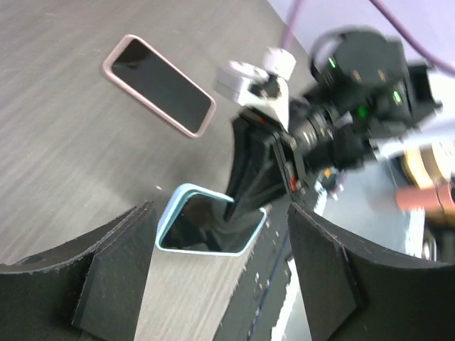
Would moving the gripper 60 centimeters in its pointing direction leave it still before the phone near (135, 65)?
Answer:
no
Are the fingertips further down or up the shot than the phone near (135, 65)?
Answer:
down
